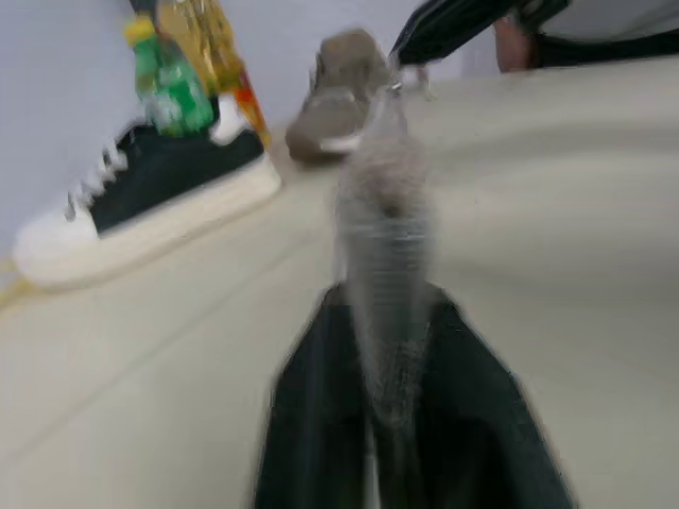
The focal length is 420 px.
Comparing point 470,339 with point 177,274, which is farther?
point 177,274

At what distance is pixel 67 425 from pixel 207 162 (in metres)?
0.257

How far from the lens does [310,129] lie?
0.462 m

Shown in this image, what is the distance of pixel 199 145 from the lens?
402 mm

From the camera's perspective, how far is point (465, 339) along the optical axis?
64 mm

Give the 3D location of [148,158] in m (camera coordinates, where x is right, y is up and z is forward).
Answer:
(-0.178, 0.092, 0.391)

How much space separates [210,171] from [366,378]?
1.263 feet

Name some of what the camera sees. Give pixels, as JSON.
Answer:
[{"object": "grey fabric", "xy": [384, 255]}]

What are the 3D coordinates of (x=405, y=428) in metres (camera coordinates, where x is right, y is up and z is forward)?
(0.010, -0.025, 0.060)

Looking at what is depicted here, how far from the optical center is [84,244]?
0.382 metres

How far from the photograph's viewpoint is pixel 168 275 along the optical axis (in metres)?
0.361

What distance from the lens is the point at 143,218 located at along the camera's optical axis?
39.3cm

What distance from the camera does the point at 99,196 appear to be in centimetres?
38.5

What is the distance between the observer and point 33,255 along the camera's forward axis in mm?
387

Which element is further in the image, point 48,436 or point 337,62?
point 337,62

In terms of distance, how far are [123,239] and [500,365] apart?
39.8 cm

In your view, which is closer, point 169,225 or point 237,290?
point 237,290

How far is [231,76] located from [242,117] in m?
0.180
